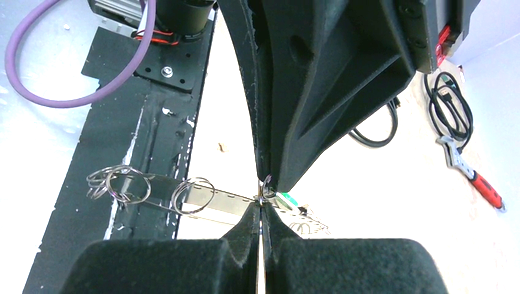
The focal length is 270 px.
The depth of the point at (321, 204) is 15.0 inches.
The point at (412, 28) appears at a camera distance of 3.2 inches.
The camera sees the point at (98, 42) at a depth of 11.7 inches.
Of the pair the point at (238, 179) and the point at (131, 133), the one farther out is the point at (238, 179).
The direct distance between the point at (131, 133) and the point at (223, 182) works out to 4.6 inches.
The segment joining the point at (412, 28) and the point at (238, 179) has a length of 10.8 inches.
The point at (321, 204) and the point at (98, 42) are 13.5 inches apart.
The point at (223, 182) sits 12.8 inches from the camera.
